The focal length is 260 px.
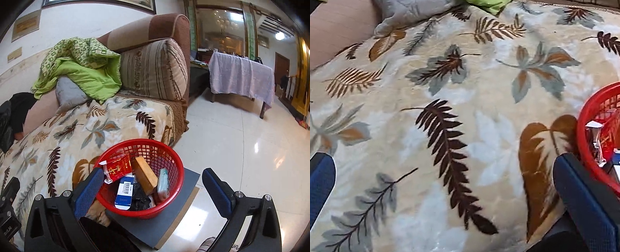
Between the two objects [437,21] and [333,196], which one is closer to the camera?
[333,196]

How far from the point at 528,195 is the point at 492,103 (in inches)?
5.93

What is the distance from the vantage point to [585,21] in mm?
508

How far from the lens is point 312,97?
1.702ft

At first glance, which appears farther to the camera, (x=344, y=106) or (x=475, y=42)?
(x=475, y=42)

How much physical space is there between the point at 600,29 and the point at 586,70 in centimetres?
15.3

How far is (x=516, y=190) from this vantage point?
0.943 ft

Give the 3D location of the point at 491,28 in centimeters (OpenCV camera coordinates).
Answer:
(6.1, -21.8, 56.1)

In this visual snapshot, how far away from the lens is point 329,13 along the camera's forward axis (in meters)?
0.71

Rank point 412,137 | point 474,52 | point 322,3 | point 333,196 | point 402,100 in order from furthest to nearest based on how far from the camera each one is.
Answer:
point 322,3 > point 474,52 > point 402,100 > point 412,137 > point 333,196

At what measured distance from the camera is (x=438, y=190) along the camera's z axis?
0.29 m

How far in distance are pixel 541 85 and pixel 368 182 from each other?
283 millimetres

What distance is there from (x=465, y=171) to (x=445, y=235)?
0.08 meters

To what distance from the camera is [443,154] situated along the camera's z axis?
12.90 inches

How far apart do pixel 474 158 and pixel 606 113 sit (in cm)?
19.3

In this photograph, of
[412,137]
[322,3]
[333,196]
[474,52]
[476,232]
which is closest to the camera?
[476,232]

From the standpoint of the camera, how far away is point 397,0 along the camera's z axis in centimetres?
68.3

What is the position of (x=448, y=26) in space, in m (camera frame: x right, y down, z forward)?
(-0.043, -0.266, 0.666)

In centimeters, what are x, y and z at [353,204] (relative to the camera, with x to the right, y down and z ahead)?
(-13.1, 9.9, 28.8)

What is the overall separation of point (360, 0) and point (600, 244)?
90.3cm

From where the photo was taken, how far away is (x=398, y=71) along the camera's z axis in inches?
19.94

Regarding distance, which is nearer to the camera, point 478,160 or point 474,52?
point 478,160

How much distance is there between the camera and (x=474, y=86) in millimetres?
422
